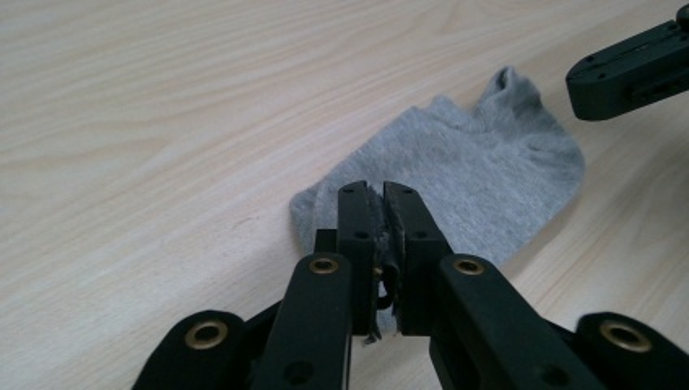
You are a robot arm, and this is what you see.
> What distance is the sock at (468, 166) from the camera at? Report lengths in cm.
18.0cm
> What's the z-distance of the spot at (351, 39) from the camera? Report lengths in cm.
23.7cm
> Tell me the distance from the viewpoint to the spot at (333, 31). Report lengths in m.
0.239m
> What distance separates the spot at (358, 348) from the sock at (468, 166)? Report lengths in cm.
10.5cm
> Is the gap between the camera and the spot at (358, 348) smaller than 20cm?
yep
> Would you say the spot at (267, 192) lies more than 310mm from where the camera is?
nope
